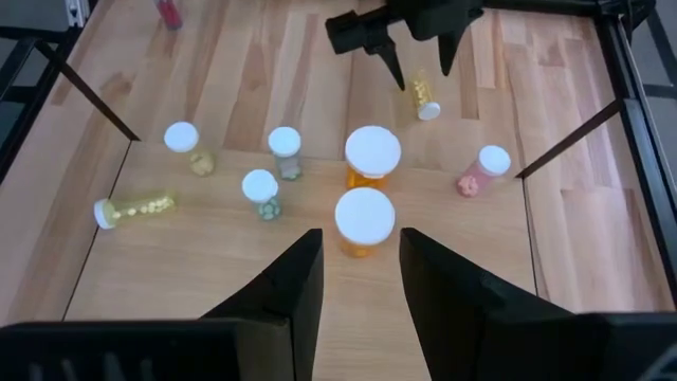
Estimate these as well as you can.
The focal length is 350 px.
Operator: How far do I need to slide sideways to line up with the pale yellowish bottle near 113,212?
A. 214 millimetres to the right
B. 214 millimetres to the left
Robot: B. 214 millimetres to the left
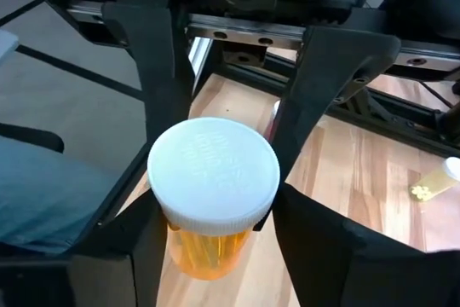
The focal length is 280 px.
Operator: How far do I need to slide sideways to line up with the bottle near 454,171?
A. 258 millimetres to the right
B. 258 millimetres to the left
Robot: A. 258 millimetres to the right
